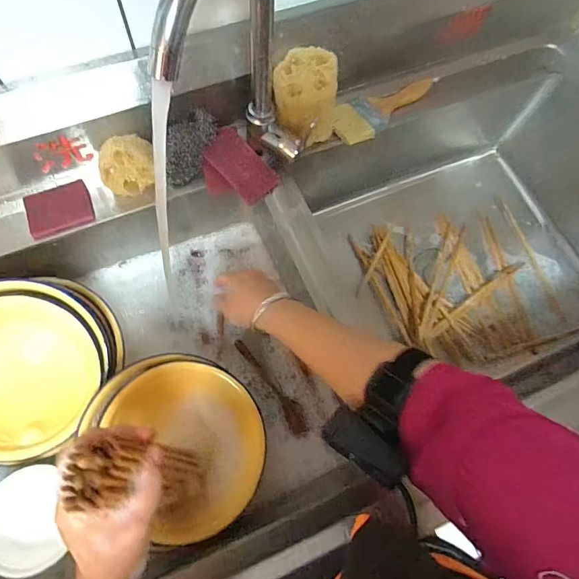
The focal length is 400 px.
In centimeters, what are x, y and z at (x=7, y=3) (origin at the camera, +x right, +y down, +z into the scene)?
(-28.3, -28.7, 37.1)

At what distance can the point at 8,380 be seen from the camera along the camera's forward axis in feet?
1.66

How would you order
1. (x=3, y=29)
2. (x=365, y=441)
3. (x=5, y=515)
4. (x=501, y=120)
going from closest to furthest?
1. (x=365, y=441)
2. (x=3, y=29)
3. (x=5, y=515)
4. (x=501, y=120)

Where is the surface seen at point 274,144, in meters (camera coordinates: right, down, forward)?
(-0.021, -0.193, 0.521)

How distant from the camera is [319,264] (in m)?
0.54

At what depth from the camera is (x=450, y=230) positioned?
78.2 centimetres

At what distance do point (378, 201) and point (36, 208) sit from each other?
22.48 inches

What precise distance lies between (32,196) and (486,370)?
2.388ft

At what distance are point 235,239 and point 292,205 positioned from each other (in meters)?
0.17

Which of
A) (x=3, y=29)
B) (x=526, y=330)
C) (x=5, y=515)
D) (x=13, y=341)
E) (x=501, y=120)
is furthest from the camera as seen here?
(x=501, y=120)

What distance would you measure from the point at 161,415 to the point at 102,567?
0.794 ft

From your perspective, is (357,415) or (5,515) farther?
(5,515)

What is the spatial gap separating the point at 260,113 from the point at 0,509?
0.57 metres

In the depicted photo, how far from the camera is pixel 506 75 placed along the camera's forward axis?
733 mm

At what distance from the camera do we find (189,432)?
514mm

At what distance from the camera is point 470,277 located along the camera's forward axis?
0.75 m

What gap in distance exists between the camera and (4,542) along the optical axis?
1.463ft

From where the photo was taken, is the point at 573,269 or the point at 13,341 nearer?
the point at 13,341

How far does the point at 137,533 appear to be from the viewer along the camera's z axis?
29.1cm

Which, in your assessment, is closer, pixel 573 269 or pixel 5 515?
pixel 5 515

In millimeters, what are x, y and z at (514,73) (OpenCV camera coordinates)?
(399, -386, 725)

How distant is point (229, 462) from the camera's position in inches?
19.61

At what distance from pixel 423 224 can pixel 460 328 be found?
0.21 m
